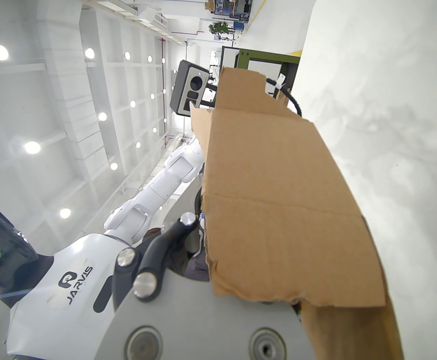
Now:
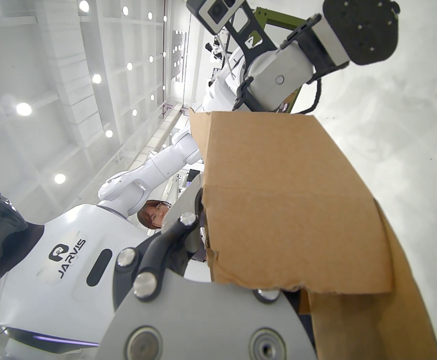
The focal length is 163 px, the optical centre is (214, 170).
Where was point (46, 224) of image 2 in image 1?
[55, 254]
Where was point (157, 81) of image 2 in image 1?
[159, 115]
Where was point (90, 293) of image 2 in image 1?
[96, 318]
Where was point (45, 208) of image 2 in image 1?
[49, 244]
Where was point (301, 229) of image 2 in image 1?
moved
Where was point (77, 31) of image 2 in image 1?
[84, 75]
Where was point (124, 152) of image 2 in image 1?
[128, 183]
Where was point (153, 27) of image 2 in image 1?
[153, 68]
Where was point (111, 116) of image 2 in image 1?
[116, 149]
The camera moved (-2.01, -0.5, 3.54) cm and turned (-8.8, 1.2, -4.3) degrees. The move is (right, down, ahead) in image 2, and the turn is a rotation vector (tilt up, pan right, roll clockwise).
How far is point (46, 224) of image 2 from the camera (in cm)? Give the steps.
In image 1: (55, 254)
Lens distortion: too large to triangulate
Estimated depth ≈ 34.5 cm
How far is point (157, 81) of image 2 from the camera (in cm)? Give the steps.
In image 1: (159, 115)
Lens distortion: small
With the camera's turn undone = (159, 115) rotated by (8.8, -1.2, 4.3) degrees = (157, 80)
Disparity in y = 80 − 81 = -1 px, too small to triangulate
Estimated depth ≈ 652.6 cm
